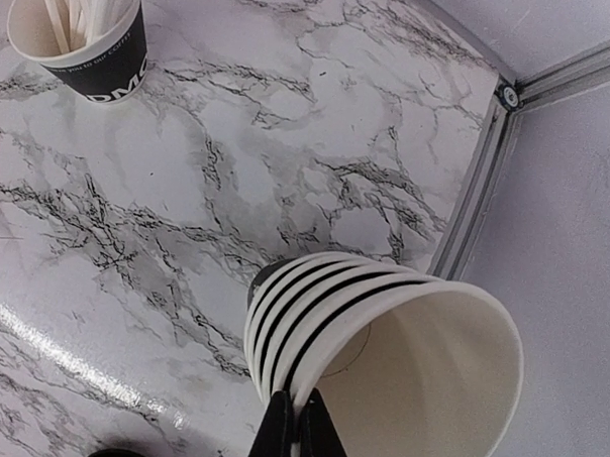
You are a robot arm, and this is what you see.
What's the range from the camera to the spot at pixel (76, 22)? 167 mm from the camera.
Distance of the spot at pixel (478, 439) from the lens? The spot at pixel (478, 439) sits about 108 mm away.
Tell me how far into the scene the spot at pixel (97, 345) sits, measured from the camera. 237 mm, roughly.
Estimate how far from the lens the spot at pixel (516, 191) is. I'd estimate 349 mm.
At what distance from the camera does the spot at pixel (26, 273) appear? Close to 223 mm.
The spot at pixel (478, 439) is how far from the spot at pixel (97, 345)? roughly 270 mm
